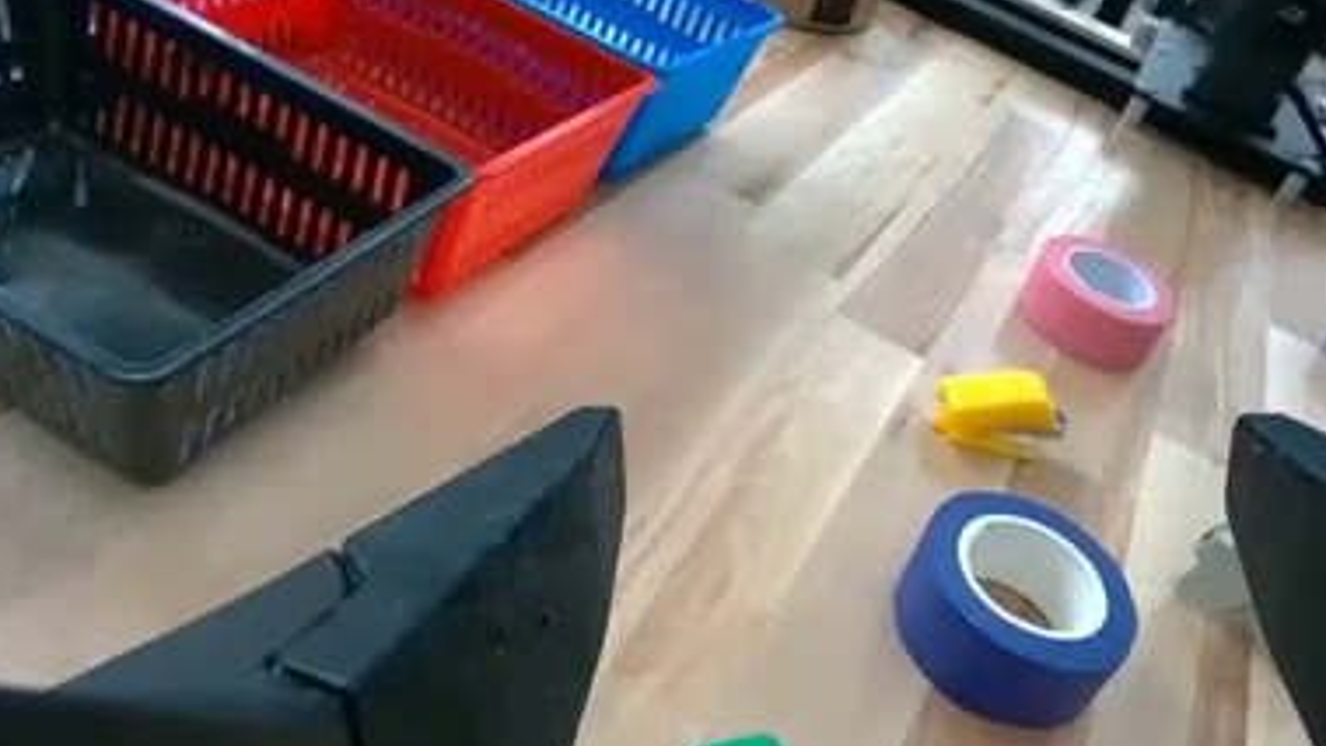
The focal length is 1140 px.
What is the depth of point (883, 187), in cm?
53.2
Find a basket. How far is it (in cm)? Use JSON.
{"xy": [96, 204], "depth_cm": 33.7}
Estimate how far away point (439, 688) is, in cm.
6.8
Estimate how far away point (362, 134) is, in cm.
31.7
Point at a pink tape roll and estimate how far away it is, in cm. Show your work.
Position in the image: (1096, 299)
Edges: (1034, 273), (1163, 337)
Span in the image = √((1163 − 1034)² + (337 − 273)²) = 144 px
Physical span ≈ 5.8 cm
Depth = focal length × physical span ÷ span in the image = 1140 × 5.8 ÷ 144 = 45.9 cm
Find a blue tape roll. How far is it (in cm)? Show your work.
Position in the image: (1012, 667)
Edges: (924, 538), (1101, 686)
Span in the image = √((1101 − 924)² + (686 − 538)²) = 231 px
Physical span ≈ 5.8 cm
Depth = focal length × physical span ÷ span in the image = 1140 × 5.8 ÷ 231 = 28.6 cm
